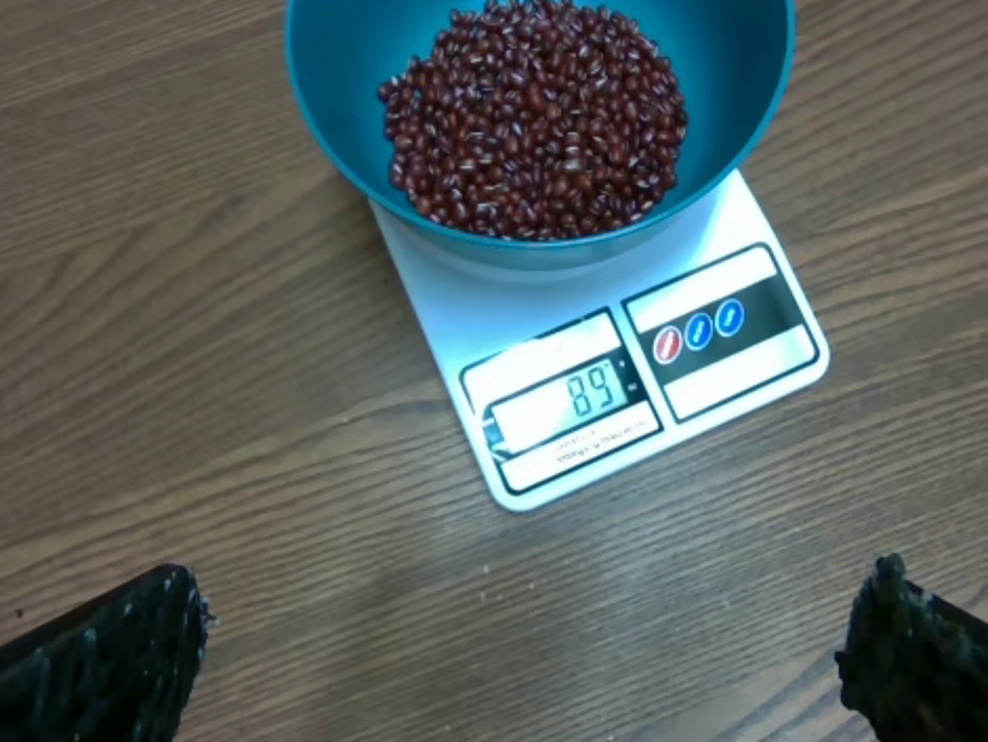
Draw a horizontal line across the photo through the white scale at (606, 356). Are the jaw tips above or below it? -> below
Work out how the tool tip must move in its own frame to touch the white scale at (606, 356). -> right: 2.9 cm, then down: 4.8 cm, then forward: 18.4 cm
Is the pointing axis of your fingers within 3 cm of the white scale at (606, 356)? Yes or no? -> no
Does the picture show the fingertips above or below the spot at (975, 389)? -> below
